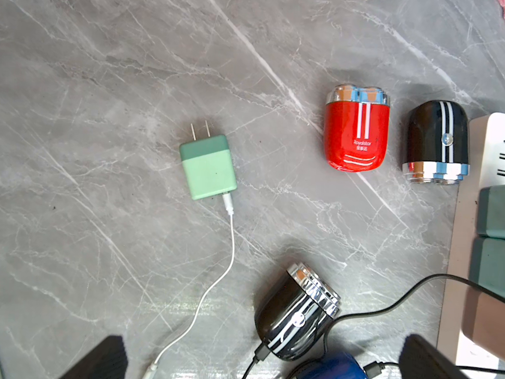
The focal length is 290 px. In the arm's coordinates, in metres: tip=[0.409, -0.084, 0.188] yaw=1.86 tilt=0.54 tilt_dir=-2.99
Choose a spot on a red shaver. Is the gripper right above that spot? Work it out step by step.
Red shaver: at (356, 135)
Spot straight below the gripper: (250, 260)
Gap right in the picture: about 0.090 m
Gap up in the picture: about 0.102 m
Picture right, in the arm's axes = (cos(yaw), sin(yaw)) = (cos(1.86), sin(1.86)) = (-0.285, 0.958)
Picture up, in the arm's axes = (-sin(yaw), cos(yaw)) = (-0.958, -0.285)
Move = gap right * picture right + gap up * picture up = 0.090 * (-0.285, 0.958) + 0.102 * (-0.958, -0.285) = (-0.123, 0.057) m
New position = tip + move = (0.409, -0.084) + (-0.123, 0.057) = (0.286, -0.027) m
Length of the move = sqrt((-0.123)^2 + 0.057^2) = 0.136 m
Lined up (within 0.02 m)? 0.136 >= 0.02, so no
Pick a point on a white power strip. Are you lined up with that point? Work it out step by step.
White power strip: at (498, 132)
Spot straight below the gripper: (250, 260)
Gap right in the picture: about 0.226 m
Gap up in the picture: about 0.107 m
Picture right, in the arm's axes = (cos(yaw), sin(yaw)) = (cos(1.86), sin(1.86)) = (-0.285, 0.958)
Picture up, in the arm's axes = (-sin(yaw), cos(yaw)) = (-0.958, -0.285)
Move = gap right * picture right + gap up * picture up = 0.226 * (-0.285, 0.958) + 0.107 * (-0.958, -0.285) = (-0.167, 0.186) m
New position = tip + move = (0.409, -0.084) + (-0.167, 0.186) = (0.242, 0.102) m
Length of the move = sqrt((-0.167)^2 + 0.186^2) = 0.250 m
Lined up (within 0.02 m)? 0.250 >= 0.02, so no
